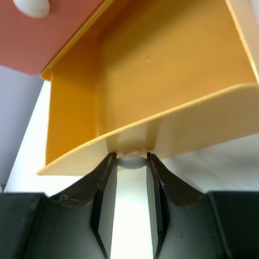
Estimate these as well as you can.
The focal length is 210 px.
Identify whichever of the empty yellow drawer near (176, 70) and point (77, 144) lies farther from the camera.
point (77, 144)
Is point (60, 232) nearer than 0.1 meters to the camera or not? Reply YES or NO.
YES
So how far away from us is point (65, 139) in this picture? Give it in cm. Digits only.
22
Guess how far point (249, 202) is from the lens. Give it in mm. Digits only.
32
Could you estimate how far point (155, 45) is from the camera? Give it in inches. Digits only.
8
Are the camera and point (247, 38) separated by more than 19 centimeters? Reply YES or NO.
NO
